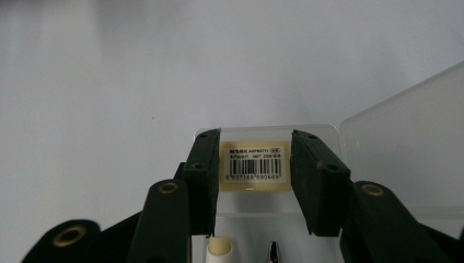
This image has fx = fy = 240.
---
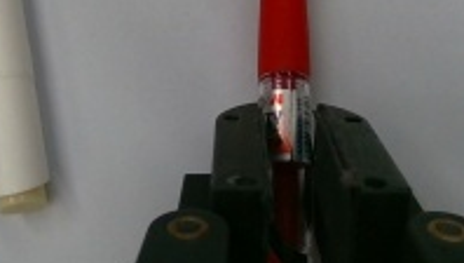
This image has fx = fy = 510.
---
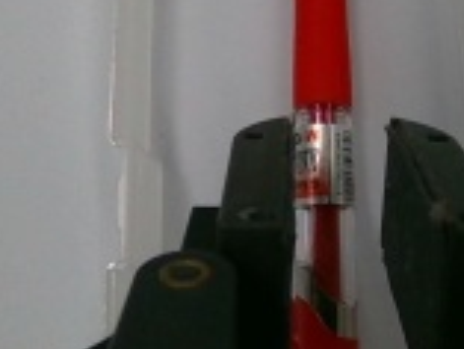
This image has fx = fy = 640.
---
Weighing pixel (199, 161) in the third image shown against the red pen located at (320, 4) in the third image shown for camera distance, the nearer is the red pen located at (320, 4) in the third image shown.
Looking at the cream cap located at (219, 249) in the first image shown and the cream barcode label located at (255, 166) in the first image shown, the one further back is the cream cap.
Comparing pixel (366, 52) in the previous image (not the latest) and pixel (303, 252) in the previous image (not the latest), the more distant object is pixel (366, 52) in the previous image (not the latest).
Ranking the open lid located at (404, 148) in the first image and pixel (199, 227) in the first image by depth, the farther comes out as the open lid located at (404, 148) in the first image.
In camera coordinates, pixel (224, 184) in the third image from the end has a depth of 9.2 cm.
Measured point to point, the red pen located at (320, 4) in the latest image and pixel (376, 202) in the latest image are 3.6 cm apart.
